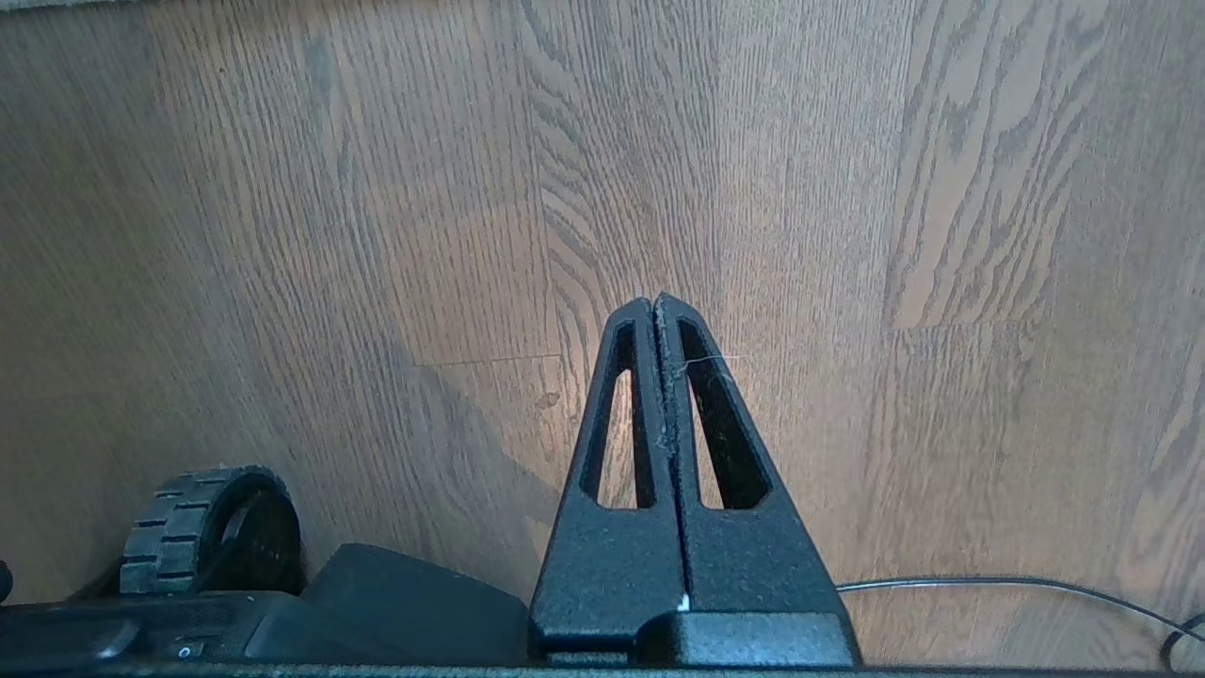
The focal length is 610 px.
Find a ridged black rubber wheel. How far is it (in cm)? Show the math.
Position in the image: (215, 535)
Edge pixels: (131, 531), (298, 528)
Size in pixels = √((298 − 131)² + (531 − 528)²) = 167 px
True size ≈ 12.4 cm
Distance from the camera = focal length × true size ÷ size in pixels = 610 × 12.4 ÷ 167 = 45.3 cm
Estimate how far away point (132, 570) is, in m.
0.410
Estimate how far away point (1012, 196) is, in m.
0.422
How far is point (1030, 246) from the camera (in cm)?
43.6
